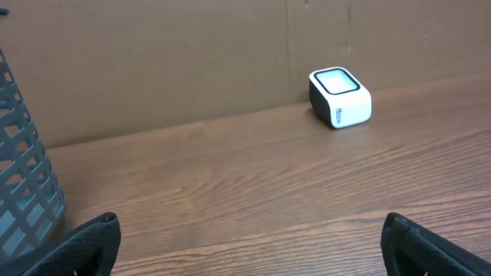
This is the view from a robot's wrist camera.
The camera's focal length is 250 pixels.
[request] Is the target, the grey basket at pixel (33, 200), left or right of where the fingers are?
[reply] I'd say left.
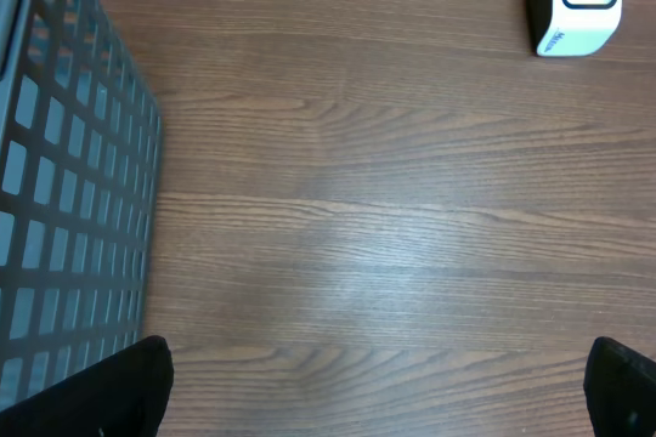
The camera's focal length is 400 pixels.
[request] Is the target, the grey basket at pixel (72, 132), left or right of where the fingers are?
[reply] I'd say left.
